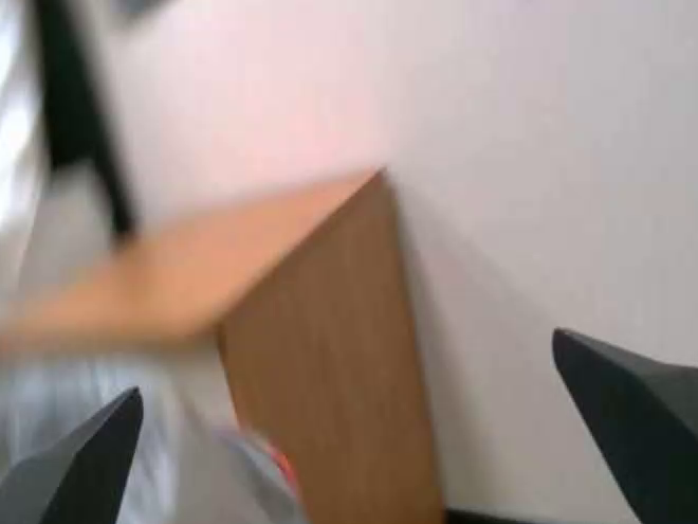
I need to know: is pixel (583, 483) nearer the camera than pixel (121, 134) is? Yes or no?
yes

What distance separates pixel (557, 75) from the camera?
approx. 52.0 cm

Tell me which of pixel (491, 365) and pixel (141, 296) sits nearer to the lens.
pixel (141, 296)

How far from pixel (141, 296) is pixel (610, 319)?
approx. 48.1 cm

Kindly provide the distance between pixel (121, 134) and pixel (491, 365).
approx. 63.4 cm

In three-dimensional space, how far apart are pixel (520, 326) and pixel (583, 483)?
approx. 16.7 cm

